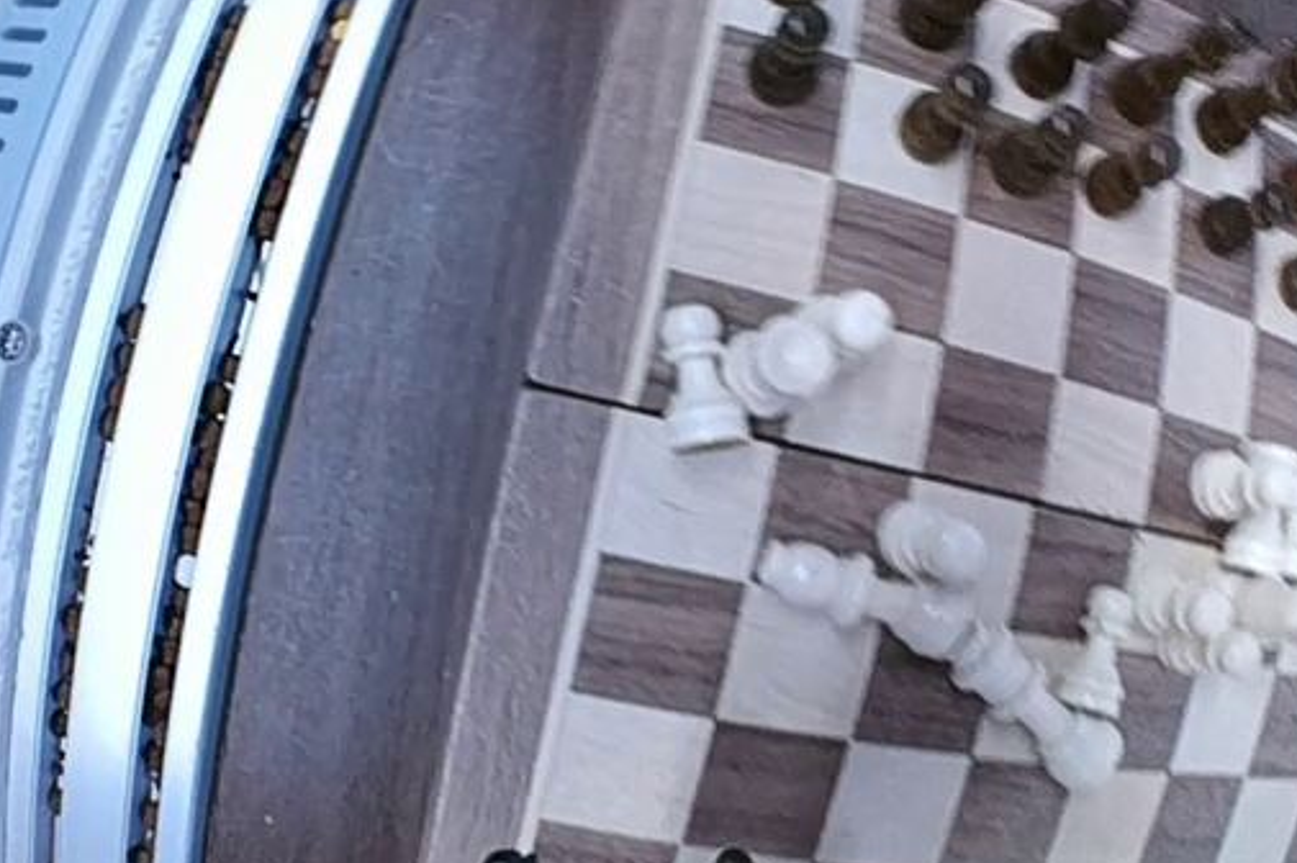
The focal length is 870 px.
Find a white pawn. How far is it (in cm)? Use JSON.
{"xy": [705, 414], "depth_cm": 16.1}
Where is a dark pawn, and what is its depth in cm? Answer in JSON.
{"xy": [938, 116], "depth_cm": 16.8}
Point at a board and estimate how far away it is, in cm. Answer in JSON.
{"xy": [653, 720], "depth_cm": 17.2}
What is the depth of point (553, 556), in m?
0.172
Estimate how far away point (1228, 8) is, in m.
0.214
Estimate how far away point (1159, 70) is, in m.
0.167
